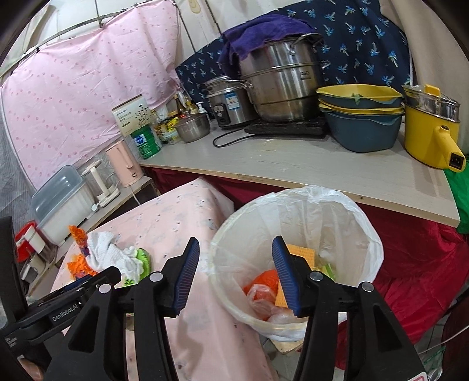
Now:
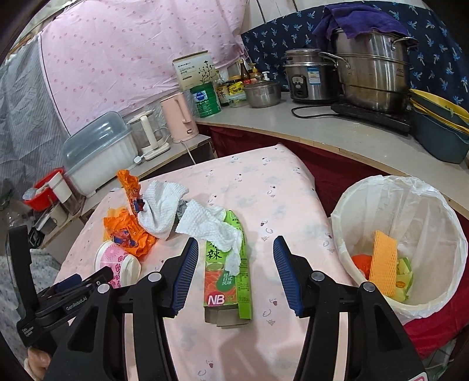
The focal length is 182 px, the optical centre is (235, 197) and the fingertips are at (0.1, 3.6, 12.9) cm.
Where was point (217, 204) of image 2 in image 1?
[139, 243]
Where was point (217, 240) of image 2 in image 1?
[126, 271]
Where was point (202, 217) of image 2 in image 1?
[117, 256]
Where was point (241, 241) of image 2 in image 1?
[142, 271]
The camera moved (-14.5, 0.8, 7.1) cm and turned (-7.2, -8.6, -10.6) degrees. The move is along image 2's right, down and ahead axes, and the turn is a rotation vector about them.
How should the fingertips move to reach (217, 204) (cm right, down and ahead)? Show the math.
Match in image 1: (139, 243)
Lens distortion: too large to triangulate
Estimated depth ~ 35.1 cm
Right of the camera ~ -3.6 cm
Down from the camera ~ 1.5 cm
From the fingertips = (right, down, depth) - fingertips = (-3.6, 1.5, 35.1) - (0.1, 3.6, 12.9) = (-3.7, -2.1, 22.2) cm
If I closed now, would that point be between the fingertips? no
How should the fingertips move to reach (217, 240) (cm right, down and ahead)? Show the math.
Match in image 1: (126, 271)
Lens distortion: too large to triangulate
Estimated depth ~ 22.3 cm
Right of the camera ~ -2.3 cm
Down from the camera ~ 5.4 cm
From the fingertips = (right, down, depth) - fingertips = (-2.3, 5.4, 22.3) - (0.1, 3.6, 12.9) = (-2.4, 1.8, 9.4) cm
If I closed now, would that point be between the fingertips? no
